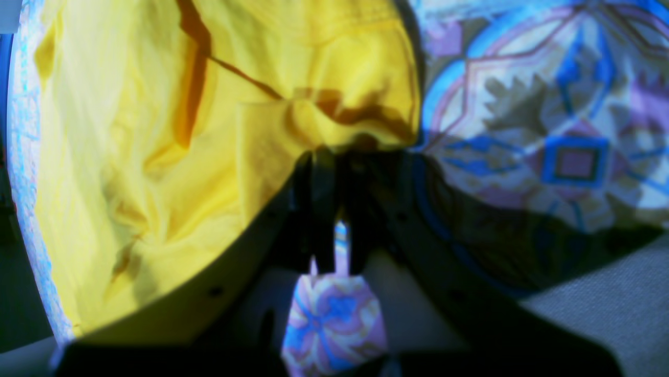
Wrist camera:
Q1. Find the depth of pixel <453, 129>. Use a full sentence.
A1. The distance from the camera to pixel <453, 129> comes out to 93 millimetres.

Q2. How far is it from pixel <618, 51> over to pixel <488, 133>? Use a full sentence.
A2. The real-world distance between pixel <618, 51> and pixel <488, 133> is approximately 34 millimetres.

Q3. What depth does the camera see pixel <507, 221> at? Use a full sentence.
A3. The photo places pixel <507, 221> at a depth of 89 millimetres.

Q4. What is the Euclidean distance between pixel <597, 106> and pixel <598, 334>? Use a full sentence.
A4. Between pixel <597, 106> and pixel <598, 334>, the distance is 64 millimetres.

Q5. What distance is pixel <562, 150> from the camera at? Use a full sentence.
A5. The depth of pixel <562, 150> is 79 millimetres.

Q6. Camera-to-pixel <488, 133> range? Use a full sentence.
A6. Looking through the camera, pixel <488, 133> is about 89 millimetres away.

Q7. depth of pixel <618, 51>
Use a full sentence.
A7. In this image, the depth of pixel <618, 51> is roughly 70 millimetres.

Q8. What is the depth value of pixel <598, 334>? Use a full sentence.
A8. The depth at pixel <598, 334> is 80 millimetres.

